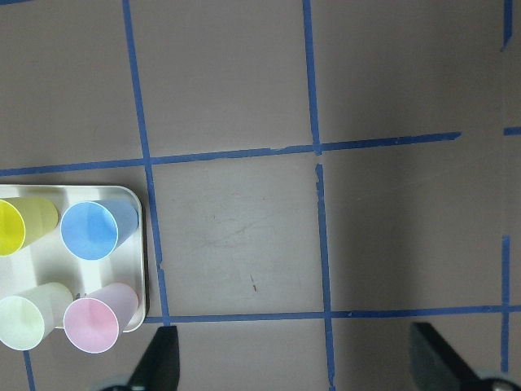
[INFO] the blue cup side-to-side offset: 9.8 inches left
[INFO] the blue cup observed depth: 20.7 inches
